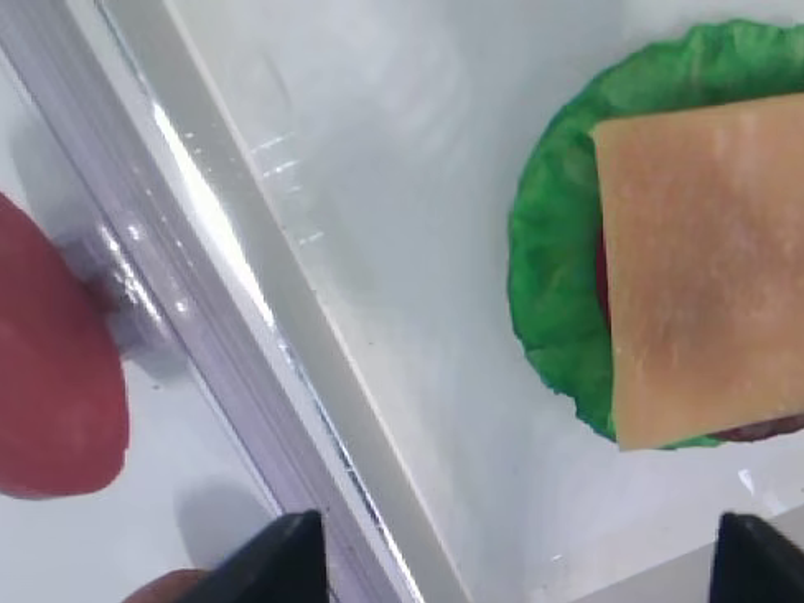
With respect to the fingers, the tomato slice at pixel (x=58, y=411) is located on the left.
In the pointing direction, the distance still to close between the jaws and the tomato slice at pixel (x=58, y=411) is 0.065 metres.
